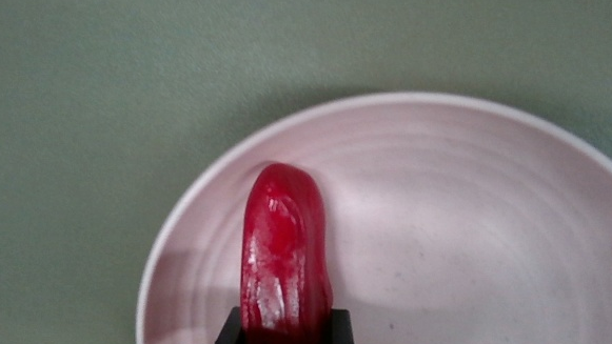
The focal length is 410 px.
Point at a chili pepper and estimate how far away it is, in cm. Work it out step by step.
Pixel: (282, 263)
Opposite edges: (240, 301), (331, 307)
Size in the image = √((331 − 240)² + (307 − 301)²) = 91 px
True size ≈ 3.0 cm
Depth = focal length × true size / size in the image = 410 × 3.0 / 91 = 13.5 cm
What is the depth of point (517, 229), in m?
0.147
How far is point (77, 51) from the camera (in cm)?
16.5
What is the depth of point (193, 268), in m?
0.160
